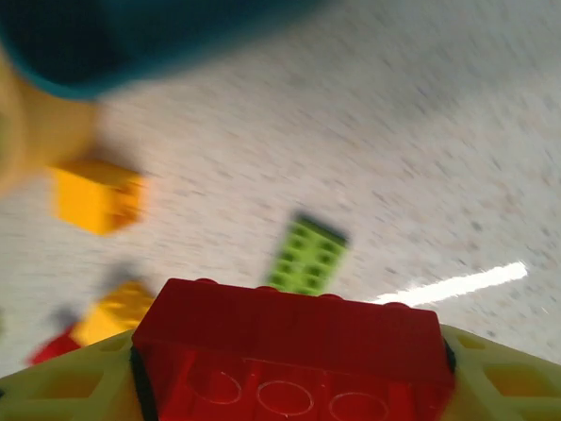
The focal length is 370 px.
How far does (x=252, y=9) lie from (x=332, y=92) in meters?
0.07

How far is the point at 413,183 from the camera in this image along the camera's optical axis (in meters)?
0.18

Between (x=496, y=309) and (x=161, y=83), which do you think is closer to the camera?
(x=496, y=309)

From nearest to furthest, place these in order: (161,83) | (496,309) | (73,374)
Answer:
(73,374), (496,309), (161,83)

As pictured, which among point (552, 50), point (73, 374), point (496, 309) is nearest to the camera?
point (73, 374)

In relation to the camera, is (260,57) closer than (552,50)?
No

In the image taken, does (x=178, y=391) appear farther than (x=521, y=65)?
No

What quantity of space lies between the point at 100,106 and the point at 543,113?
23.1 cm

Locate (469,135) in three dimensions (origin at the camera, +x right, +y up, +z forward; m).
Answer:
(0.084, 0.033, 0.162)

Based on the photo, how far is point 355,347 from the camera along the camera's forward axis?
7.1 centimetres

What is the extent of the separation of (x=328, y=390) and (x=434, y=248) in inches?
5.15

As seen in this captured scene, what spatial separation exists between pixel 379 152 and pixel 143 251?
0.16m

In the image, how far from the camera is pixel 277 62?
0.18 m

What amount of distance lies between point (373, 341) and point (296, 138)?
133mm

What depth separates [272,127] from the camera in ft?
0.63

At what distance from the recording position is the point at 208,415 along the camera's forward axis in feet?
0.26

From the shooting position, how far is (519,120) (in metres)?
0.15

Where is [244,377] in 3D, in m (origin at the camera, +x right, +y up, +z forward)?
(-0.007, -0.033, 0.072)

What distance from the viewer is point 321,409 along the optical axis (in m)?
0.07

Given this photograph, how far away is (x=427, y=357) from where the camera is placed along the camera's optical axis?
7.1 centimetres

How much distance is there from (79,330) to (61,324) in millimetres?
70

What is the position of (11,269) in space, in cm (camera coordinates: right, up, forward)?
(-21.4, -4.7, 29.4)

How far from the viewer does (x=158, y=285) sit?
0.811ft
